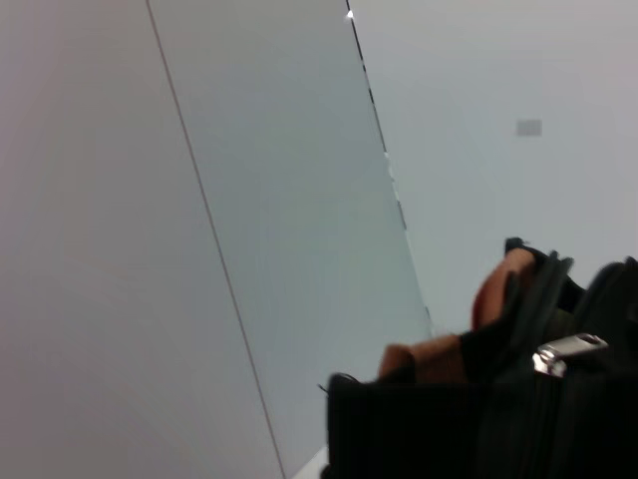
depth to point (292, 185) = 68.5 cm.
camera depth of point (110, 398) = 44.3 cm.
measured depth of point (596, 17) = 72.6 cm.
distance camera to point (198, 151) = 56.5 cm.
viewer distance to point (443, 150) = 85.4 cm.
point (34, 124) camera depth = 42.7 cm.
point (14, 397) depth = 38.5 cm.
